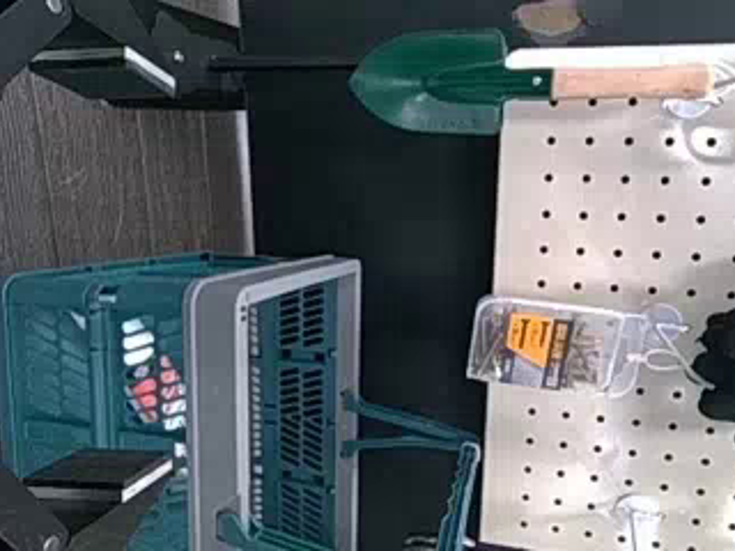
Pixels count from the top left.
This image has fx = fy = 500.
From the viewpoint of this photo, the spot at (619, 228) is 15.7 inches away.
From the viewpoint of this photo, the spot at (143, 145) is 16.4 inches away.
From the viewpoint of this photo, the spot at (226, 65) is 18.6 inches away.
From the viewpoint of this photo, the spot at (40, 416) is 12.5 inches away.
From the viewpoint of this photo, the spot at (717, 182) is 14.6 inches away.
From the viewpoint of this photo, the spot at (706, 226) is 14.9 inches away.
